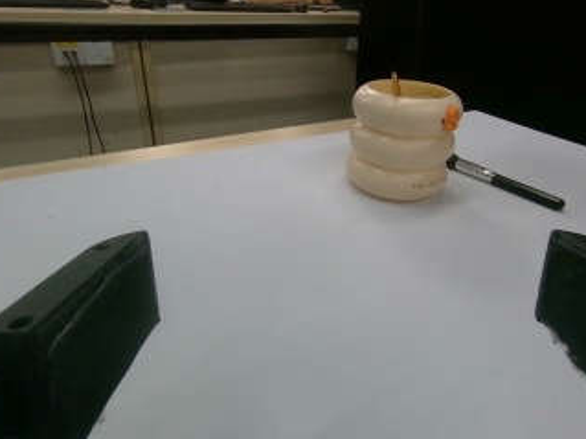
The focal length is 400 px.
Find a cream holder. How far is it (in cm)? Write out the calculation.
Pixel: (401, 135)
Edge pixels: (349, 134), (452, 145)
Size in the image = sqrt((452 - 349)^2 + (145 - 134)^2) = 104 px
Real size ≈ 9.5 cm
Distance = focal length * real size / size in the image = 400 * 9.5 / 104 = 36.5 cm
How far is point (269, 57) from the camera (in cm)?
167.8
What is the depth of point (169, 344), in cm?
22.5
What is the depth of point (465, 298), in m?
0.273
